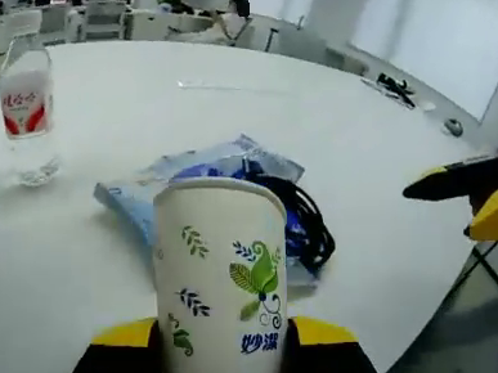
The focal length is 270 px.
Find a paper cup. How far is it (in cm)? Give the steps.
Pixel: (219, 225)
Opposite edges: (158, 284), (286, 282)
Size in pixels = sqrt((286 - 158)^2 + (284 - 282)^2) = 128 px
Physical size ≈ 5.2 cm
Depth = focal length * physical size / size in pixels = 270 * 5.2 / 128 = 11.0 cm
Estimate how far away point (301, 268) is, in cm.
20.6
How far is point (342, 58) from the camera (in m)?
2.051
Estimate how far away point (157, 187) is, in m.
0.266
